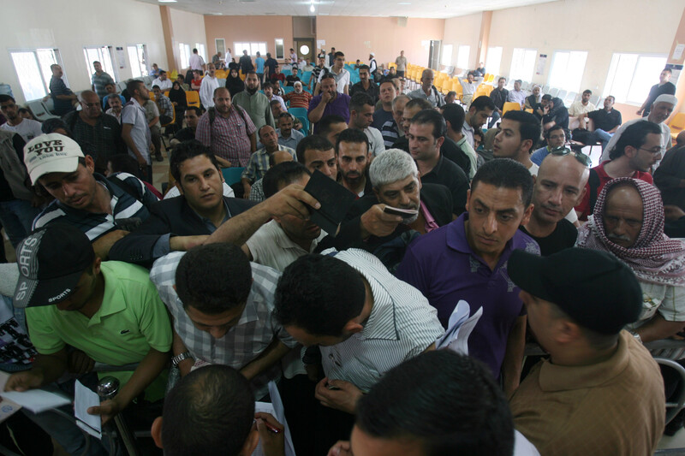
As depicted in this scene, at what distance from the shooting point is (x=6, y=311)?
154cm

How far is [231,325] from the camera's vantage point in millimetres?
1311

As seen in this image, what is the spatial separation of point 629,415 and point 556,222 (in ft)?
3.93

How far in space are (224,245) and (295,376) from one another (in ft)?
2.71

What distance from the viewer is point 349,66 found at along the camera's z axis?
16.1 m

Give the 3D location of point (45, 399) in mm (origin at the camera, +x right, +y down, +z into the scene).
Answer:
(-1091, 633, 1302)

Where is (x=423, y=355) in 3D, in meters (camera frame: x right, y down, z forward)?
(0.18, 0.28, 0.78)

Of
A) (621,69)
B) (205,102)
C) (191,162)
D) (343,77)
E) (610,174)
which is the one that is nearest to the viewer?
(191,162)

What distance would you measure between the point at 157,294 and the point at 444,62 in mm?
26802

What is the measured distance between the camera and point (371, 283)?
123cm

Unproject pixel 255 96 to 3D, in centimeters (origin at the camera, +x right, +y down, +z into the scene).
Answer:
(-120, -182, 489)

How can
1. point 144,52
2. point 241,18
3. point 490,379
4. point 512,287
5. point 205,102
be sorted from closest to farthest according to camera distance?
point 490,379
point 512,287
point 205,102
point 144,52
point 241,18

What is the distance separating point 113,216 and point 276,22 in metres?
25.8

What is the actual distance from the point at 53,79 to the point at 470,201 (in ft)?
32.2

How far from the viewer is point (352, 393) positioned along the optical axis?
4.04ft

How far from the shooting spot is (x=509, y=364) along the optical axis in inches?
64.5

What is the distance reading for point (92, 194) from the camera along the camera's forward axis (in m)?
1.77

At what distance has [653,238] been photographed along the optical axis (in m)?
1.70

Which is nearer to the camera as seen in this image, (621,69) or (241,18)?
(621,69)

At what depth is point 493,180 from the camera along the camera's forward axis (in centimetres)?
151

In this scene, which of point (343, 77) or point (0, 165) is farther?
point (343, 77)

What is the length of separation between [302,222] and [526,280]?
882 mm

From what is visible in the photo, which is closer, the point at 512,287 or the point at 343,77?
the point at 512,287
